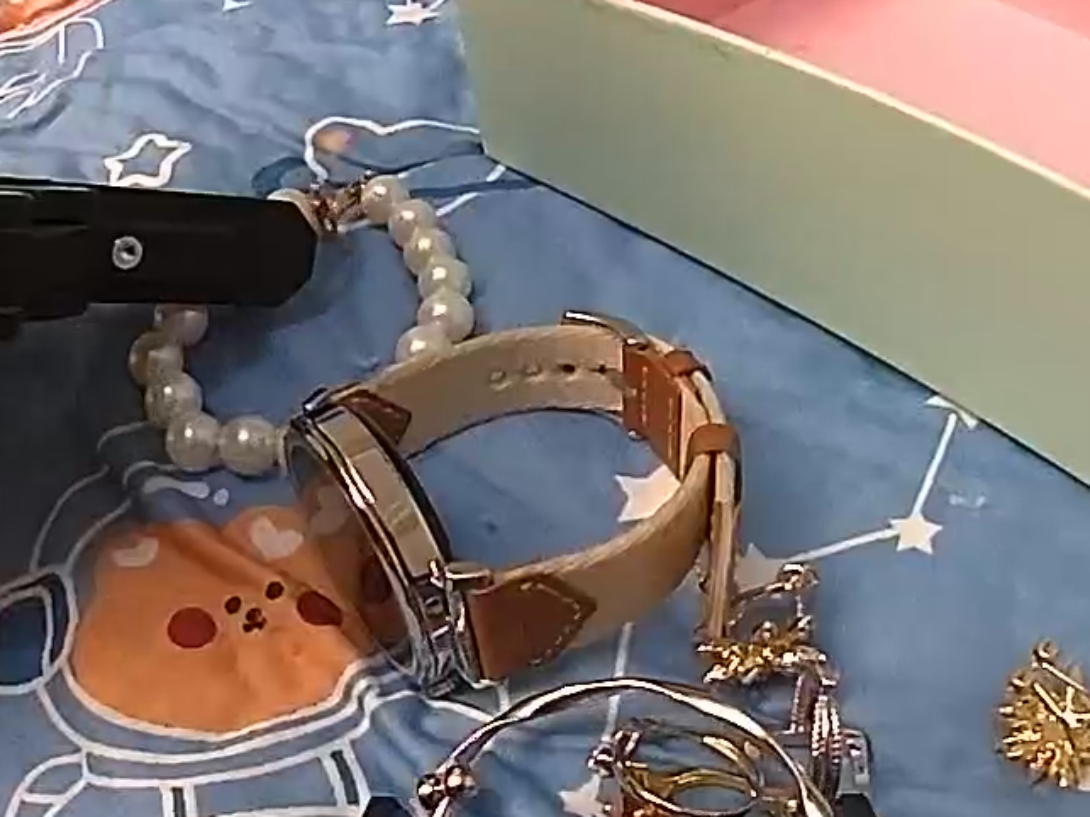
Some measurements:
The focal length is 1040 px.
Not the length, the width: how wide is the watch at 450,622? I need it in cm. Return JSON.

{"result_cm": 5.2}

